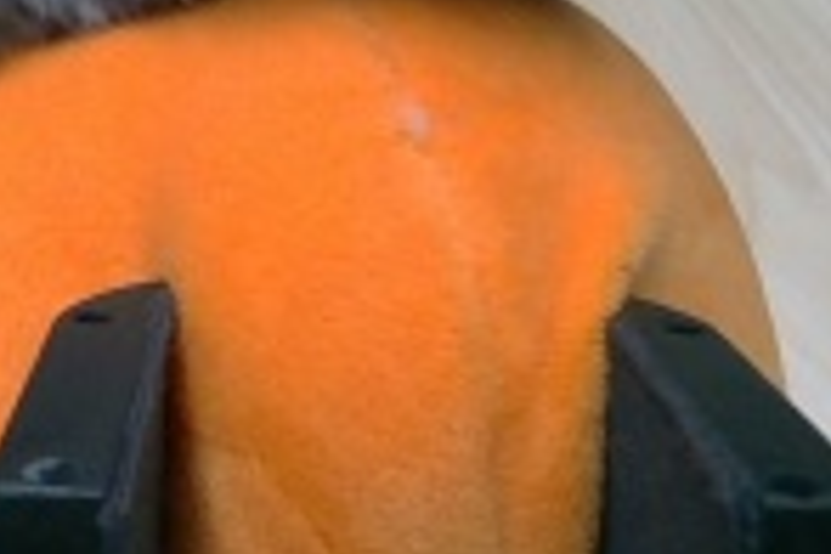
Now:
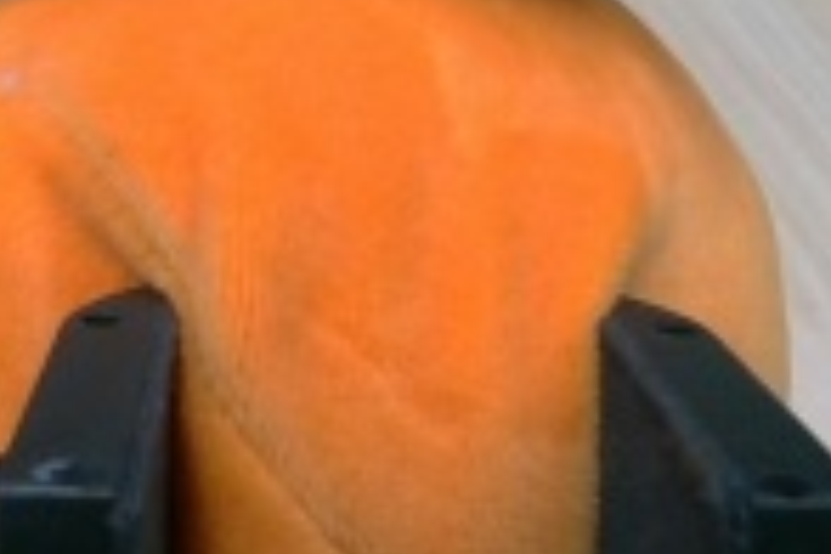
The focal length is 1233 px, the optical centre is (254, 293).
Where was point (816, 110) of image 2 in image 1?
out of view
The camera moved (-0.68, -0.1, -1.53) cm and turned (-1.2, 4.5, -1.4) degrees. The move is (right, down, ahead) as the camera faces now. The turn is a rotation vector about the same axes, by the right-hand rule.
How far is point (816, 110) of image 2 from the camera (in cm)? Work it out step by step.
Match in image 1: out of view, so can't triangulate
Estimated depth ≈ 29.6 cm
